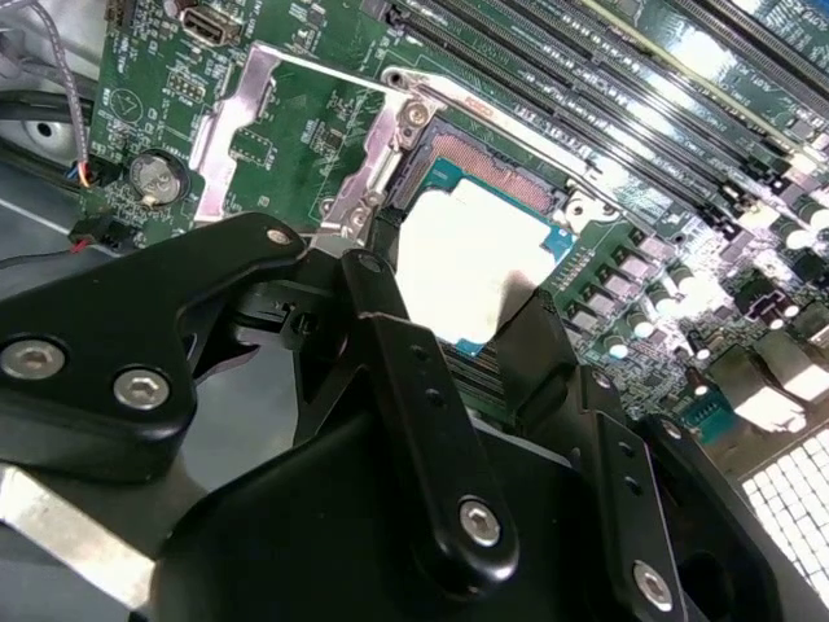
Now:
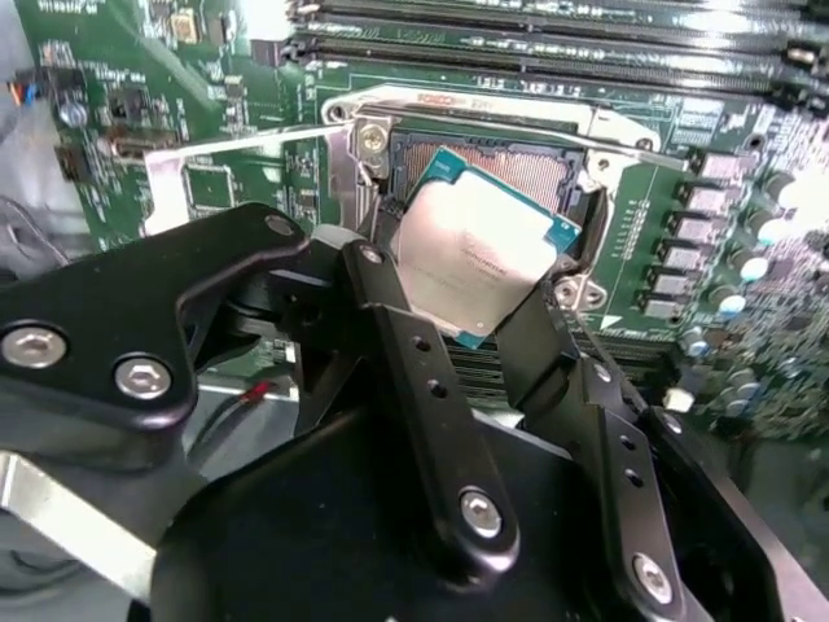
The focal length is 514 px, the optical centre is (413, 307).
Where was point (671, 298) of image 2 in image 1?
[579, 331]
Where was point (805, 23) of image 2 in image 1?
[739, 172]
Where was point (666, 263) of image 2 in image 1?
[588, 303]
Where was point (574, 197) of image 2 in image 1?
hidden
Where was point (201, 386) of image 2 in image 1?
hidden
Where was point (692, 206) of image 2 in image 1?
[623, 267]
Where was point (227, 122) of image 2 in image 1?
[294, 41]
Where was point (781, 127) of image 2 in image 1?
[698, 235]
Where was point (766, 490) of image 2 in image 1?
hidden
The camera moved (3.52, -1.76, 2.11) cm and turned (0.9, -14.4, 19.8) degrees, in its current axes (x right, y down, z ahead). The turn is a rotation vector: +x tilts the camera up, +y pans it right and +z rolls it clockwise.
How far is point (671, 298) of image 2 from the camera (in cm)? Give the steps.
Match in image 1: (579, 331)
Lens distortion: small
With the camera's turn undone = (579, 331) rotated by (-0.9, 14.4, -19.8) degrees = (735, 253)
Shift in x = 735 - 671 = 64 px
Pixels from centre = 735 - 413 = 322 px
Depth = (focal length * move right - pixels from centre * move ahead) / shift = (514 * 3.52 - 322 * 2.11) / 64 = (1809.28 - 679.42) / 64 = 1129.86 / 64 = 17.7 cm
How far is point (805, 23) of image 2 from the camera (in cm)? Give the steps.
Match in image 1: (739, 172)
Lens distortion: small
With the camera's turn undone = (739, 172) rotated by (-0.9, 14.4, -19.8) degrees = (868, 5)
Shift in x = 868 - 805 = 63 px
Pixels from centre = 868 - 413 = 455 px
Depth = (focal length * move right - pixels from centre * move ahead) / shift = (514 * 3.52 - 455 * 2.11) / 63 = (1809.28 - 960.05) / 63 = 849.23 / 63 = 13.5 cm
